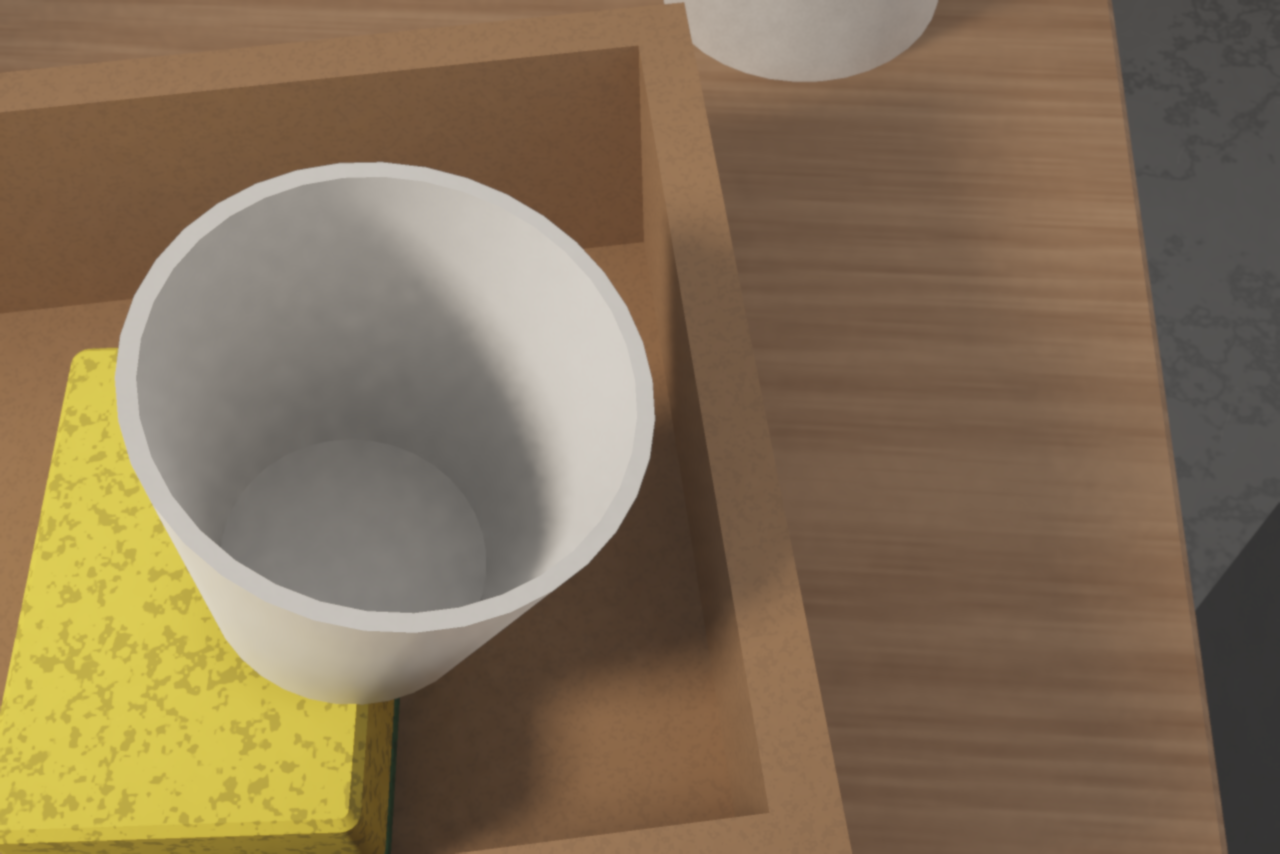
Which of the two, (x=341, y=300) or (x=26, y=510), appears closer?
(x=341, y=300)

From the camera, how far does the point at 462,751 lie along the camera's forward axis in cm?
32.0

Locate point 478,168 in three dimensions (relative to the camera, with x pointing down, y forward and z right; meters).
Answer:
(-0.064, 0.357, -0.040)

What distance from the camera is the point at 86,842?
27.7cm

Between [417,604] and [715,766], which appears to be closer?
[417,604]

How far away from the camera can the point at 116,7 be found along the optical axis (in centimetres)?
44.4

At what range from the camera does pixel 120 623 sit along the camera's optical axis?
0.972 ft

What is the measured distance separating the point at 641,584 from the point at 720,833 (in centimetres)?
10.7

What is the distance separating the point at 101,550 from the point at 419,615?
0.120 meters

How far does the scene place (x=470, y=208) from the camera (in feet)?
0.837

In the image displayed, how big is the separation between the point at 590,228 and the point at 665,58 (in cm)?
6.7

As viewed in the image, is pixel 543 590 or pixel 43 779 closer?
pixel 543 590

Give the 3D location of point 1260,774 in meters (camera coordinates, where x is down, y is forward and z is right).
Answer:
(0.210, 0.877, 0.375)

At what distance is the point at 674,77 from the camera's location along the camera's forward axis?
0.323 meters

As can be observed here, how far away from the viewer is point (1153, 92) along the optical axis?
1576 millimetres

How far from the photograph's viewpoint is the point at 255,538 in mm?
293

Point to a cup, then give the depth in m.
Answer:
(380, 419), 0.304 m

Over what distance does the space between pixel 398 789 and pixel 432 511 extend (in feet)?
0.205
